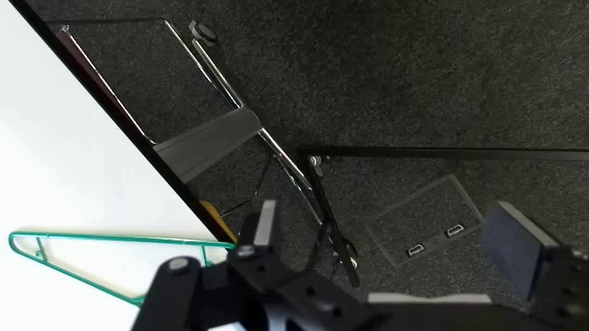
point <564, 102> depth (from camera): 39.0 inches
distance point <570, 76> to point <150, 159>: 41.8 inches
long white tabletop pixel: <64, 152>
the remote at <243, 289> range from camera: Not visible
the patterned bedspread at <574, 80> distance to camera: Not in this picture
